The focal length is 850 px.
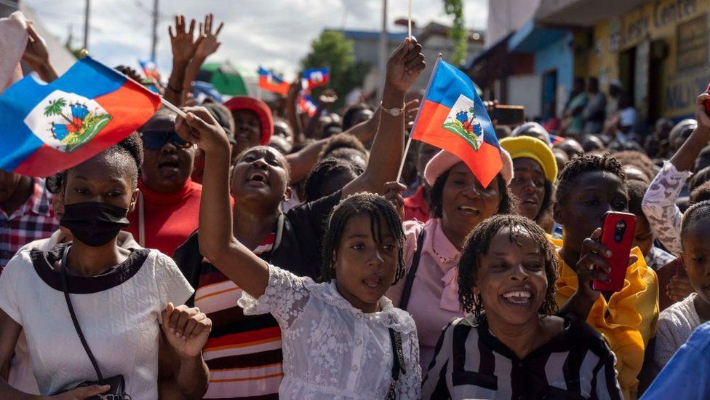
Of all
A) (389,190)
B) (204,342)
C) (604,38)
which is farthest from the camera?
(604,38)

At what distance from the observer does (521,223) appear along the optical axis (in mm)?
3150

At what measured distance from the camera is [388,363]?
3037mm

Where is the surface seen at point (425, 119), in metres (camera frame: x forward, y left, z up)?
(3.82, -0.32, 0.36)

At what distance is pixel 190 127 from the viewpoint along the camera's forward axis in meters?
2.86

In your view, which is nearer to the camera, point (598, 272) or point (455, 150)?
point (598, 272)

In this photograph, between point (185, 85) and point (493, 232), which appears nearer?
point (493, 232)

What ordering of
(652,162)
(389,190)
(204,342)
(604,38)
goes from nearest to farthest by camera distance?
(204,342), (389,190), (652,162), (604,38)

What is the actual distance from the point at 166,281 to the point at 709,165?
364 cm

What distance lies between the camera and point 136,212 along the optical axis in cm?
401

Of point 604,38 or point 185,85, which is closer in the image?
point 185,85

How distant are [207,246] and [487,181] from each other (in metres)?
1.34

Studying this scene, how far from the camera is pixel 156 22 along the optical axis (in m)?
39.5

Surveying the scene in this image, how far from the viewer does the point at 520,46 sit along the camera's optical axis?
68.0ft

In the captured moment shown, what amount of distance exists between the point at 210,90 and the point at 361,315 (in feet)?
28.8

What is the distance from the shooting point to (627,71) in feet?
51.3

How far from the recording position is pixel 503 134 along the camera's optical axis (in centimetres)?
703

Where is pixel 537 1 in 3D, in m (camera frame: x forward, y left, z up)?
(17.80, -3.82, 4.16)

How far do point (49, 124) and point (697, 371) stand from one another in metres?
2.20

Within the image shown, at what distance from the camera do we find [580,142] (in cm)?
942

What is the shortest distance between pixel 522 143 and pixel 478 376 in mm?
2007

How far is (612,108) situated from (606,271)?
1317 centimetres

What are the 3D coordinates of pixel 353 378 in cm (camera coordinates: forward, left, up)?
(298, 1, -63)
